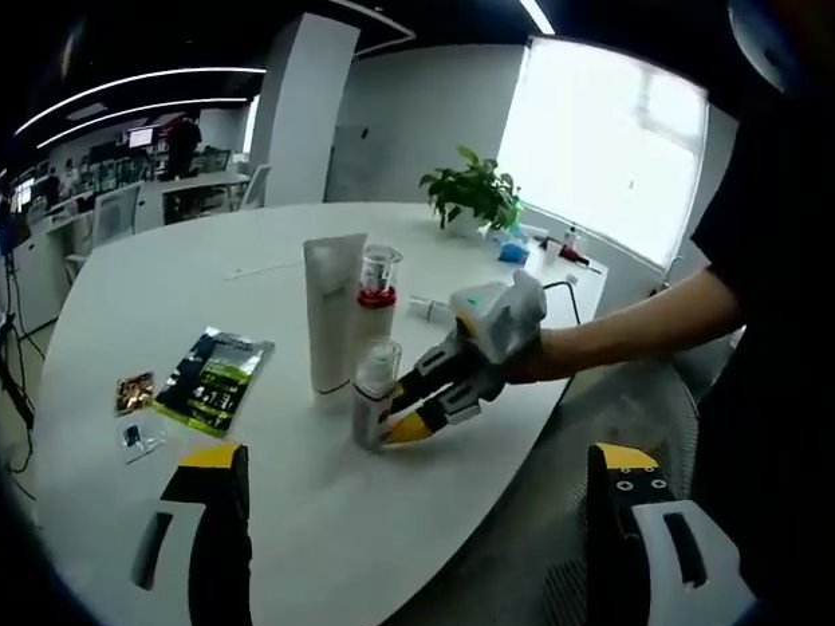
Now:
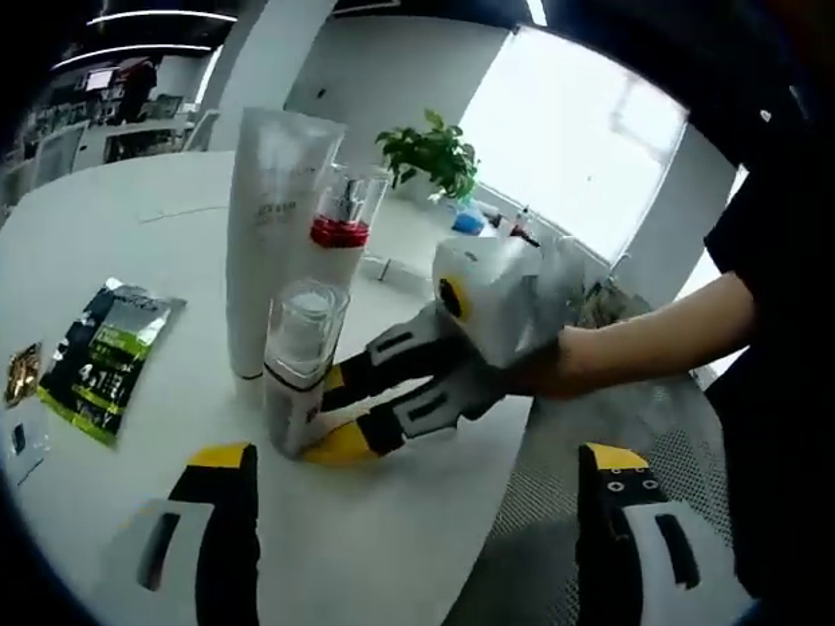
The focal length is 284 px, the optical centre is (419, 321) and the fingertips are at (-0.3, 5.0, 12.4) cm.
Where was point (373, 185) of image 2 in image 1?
[392, 267]
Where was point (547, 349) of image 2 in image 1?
[528, 348]
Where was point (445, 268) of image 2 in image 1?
[457, 310]
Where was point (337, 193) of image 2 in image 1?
[371, 274]
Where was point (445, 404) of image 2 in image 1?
[470, 391]
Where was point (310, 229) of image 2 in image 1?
[357, 300]
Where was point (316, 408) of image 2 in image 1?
[388, 410]
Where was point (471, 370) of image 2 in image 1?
[483, 369]
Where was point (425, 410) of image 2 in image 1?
[458, 397]
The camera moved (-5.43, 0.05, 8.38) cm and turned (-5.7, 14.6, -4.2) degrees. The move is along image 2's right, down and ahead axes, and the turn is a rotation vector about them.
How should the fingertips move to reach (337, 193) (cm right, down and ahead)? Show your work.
Same point in image 1: (371, 274)
Lens distortion: too large to triangulate
Depth ~ 14.3 cm
Right of the camera ~ -4.6 cm
Down from the camera ~ -7.2 cm
Offset = (right, down, depth) - fingertips = (-4.6, -7.2, 14.3) - (-0.3, 5.0, 12.4) = (-4.3, -12.2, 1.9) cm
Between the fingers? no
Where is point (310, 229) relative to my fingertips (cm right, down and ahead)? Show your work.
Same point in image 1: (357, 300)
Lens distortion: too large to triangulate
Depth ~ 13.9 cm
Right of the camera ~ -5.9 cm
Down from the camera ~ -4.9 cm
Offset = (right, down, depth) - fingertips = (-5.9, -4.9, 13.9) - (-0.3, 5.0, 12.4) = (-5.6, -9.9, 1.5) cm
Between the fingers? no
